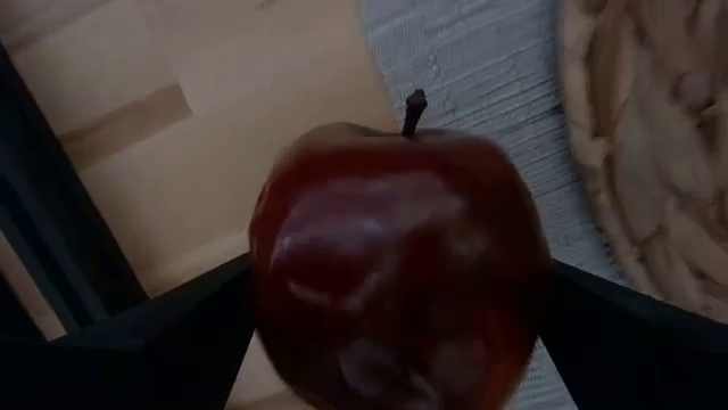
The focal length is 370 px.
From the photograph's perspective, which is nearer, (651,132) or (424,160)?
(424,160)

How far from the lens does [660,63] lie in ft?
0.366

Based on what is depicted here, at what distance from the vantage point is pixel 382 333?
72 mm

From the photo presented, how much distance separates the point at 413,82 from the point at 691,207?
0.101m

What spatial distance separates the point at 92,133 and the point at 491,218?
5.81 inches

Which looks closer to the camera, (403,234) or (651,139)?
(403,234)

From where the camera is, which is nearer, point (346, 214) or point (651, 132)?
point (346, 214)

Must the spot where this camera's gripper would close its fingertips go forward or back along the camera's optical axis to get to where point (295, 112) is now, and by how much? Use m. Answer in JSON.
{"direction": "forward", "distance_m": 0.022}

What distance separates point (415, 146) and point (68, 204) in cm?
13.1

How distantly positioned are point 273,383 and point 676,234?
0.536 feet

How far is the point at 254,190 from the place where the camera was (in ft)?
0.455

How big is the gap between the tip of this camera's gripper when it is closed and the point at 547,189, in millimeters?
64

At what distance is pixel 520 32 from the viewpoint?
11.9 cm

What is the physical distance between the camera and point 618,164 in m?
0.120

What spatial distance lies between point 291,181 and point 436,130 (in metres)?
0.066

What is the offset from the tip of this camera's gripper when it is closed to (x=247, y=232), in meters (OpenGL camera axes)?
(-0.056, 0.010, -0.033)

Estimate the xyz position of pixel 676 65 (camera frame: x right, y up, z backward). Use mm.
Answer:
(94, 44, -111)

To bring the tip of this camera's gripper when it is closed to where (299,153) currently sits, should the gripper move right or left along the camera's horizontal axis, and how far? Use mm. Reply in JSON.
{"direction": "left", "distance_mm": 25}

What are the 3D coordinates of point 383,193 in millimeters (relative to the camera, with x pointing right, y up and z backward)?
(3, 3, -70)

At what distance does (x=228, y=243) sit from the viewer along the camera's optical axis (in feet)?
0.475

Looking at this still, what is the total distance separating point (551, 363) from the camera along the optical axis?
147 mm

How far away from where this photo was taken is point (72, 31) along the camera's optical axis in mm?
130

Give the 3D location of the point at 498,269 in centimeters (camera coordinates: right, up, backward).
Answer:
(2.7, -1.2, -7.4)

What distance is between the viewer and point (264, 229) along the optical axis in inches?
3.09

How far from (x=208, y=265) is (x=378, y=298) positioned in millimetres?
102
